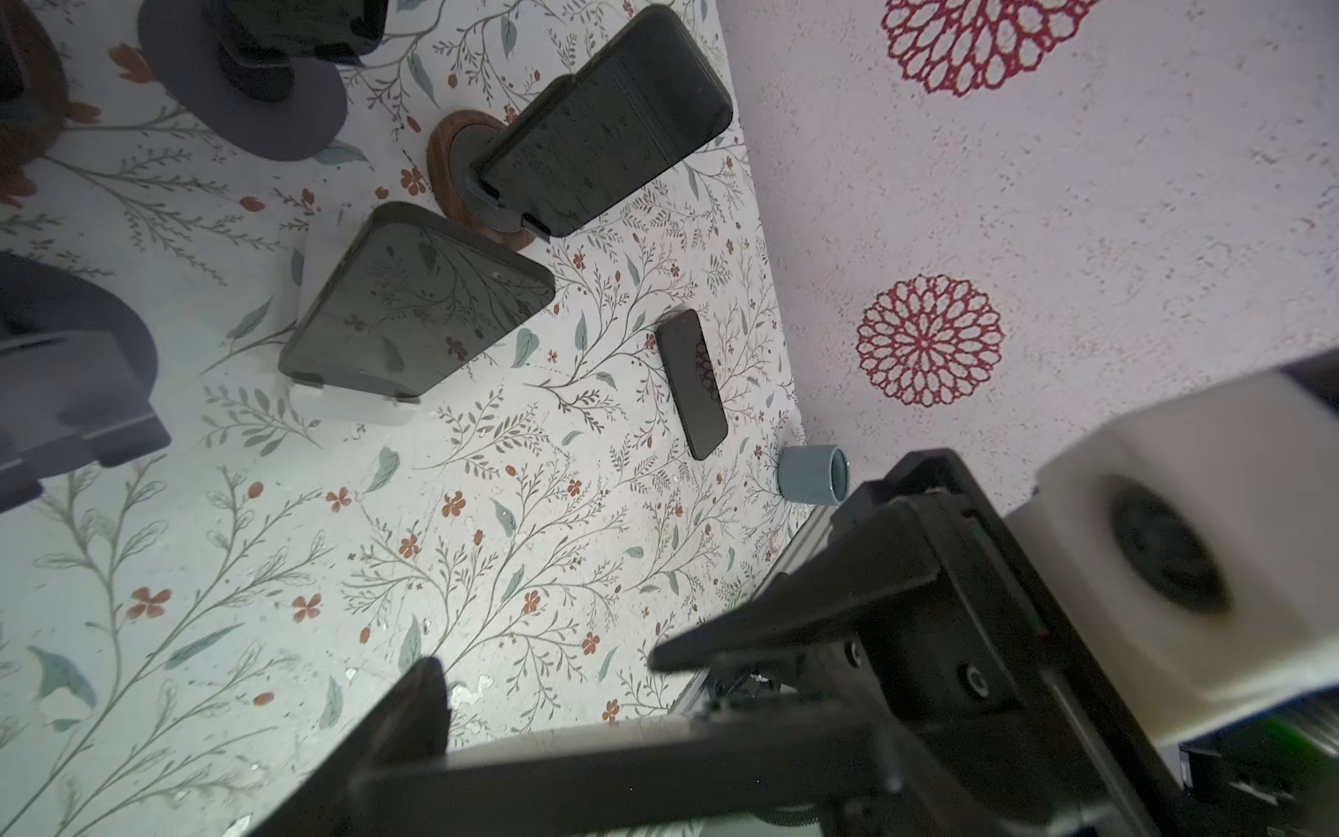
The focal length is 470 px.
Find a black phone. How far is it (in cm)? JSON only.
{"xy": [625, 117], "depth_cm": 24.9}
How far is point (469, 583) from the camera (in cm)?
32.1
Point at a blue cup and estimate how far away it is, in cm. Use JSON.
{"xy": [811, 469], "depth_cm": 61.6}
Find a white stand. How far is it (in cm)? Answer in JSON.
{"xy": [323, 402], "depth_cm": 25.2}
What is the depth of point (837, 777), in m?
0.060
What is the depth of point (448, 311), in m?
0.196
